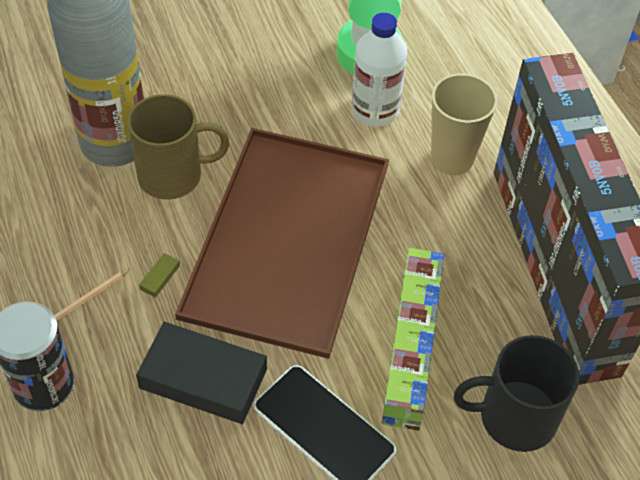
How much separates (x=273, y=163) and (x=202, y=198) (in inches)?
3.96

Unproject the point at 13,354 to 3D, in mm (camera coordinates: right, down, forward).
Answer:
(-298, 111, 1068)

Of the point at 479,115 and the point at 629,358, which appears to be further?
the point at 479,115

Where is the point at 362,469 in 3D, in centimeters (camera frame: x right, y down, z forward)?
(4.4, 23.6, 113.2)

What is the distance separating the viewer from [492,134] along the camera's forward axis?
1.407 meters

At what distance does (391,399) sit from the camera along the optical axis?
3.718ft

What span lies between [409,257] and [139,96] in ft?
1.221

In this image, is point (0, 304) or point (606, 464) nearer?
point (606, 464)

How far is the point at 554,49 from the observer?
4.911 ft

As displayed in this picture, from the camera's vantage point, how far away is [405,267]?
1.275 m

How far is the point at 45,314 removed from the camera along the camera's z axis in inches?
43.07

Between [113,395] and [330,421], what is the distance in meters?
0.235

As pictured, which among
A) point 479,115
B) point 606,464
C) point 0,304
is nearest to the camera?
point 606,464

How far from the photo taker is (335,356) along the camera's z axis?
1215mm

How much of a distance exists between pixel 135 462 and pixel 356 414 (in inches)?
9.28

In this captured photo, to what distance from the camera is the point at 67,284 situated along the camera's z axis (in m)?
1.258

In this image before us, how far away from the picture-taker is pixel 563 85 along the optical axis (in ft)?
3.879
